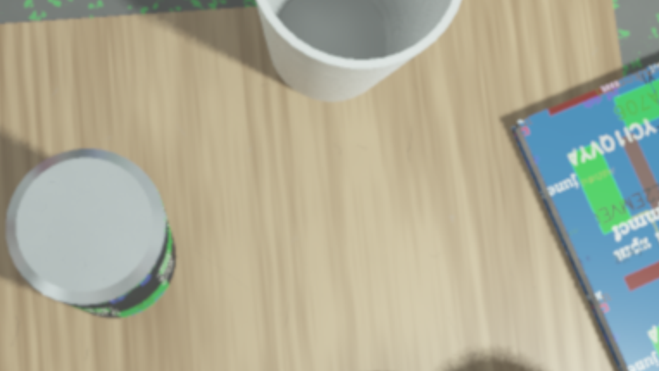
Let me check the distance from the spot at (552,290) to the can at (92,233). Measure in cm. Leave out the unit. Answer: 23.7
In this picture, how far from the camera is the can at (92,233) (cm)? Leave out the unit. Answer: 40.9
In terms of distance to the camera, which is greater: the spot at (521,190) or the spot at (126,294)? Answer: spot at (521,190)
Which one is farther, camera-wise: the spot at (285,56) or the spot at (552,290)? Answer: spot at (552,290)
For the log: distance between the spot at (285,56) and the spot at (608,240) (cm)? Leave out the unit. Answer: 17.5
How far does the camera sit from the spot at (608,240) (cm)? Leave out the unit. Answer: 54.9
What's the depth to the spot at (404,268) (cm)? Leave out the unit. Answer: 55.3
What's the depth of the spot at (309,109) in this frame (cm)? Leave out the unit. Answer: 55.9
